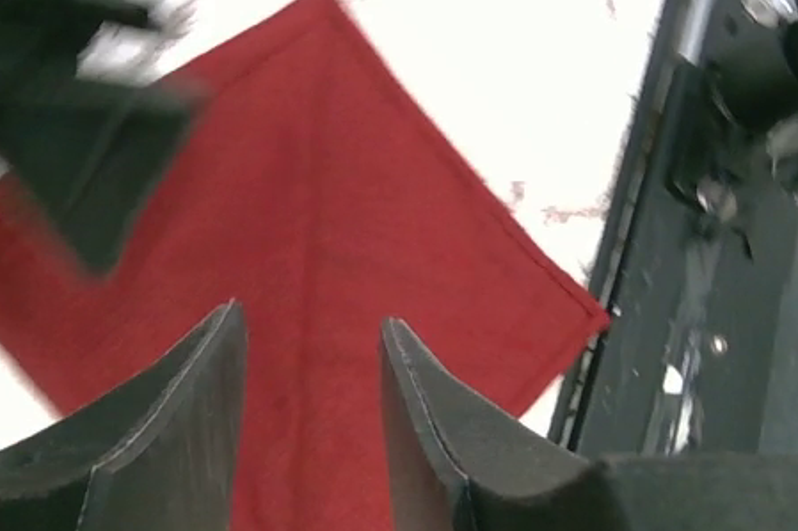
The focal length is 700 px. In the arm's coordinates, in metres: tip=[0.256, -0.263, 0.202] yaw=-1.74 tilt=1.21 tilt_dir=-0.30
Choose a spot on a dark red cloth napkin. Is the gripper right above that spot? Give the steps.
Dark red cloth napkin: at (319, 203)
Where the gripper would land: (185, 404)
Offset right in the image ≈ 0.062 m
Offset up in the image ≈ 0.103 m
Image right, in the arm's axes = (cos(yaw), sin(yaw)) = (cos(-1.74), sin(-1.74)) = (-0.168, -0.986)
Image up, in the arm's axes = (-sin(yaw), cos(yaw)) = (0.986, -0.168)
Move = offset right * image right + offset up * image up = 0.062 * (-0.168, -0.986) + 0.103 * (0.986, -0.168) = (0.091, -0.078) m
New position = tip + move = (0.256, -0.263) + (0.091, -0.078) = (0.347, -0.341) m
Length of the move = sqrt(0.091^2 + (-0.078)^2) = 0.120 m
Lined up (within 0.02 m)? 0.120 >= 0.02, so no
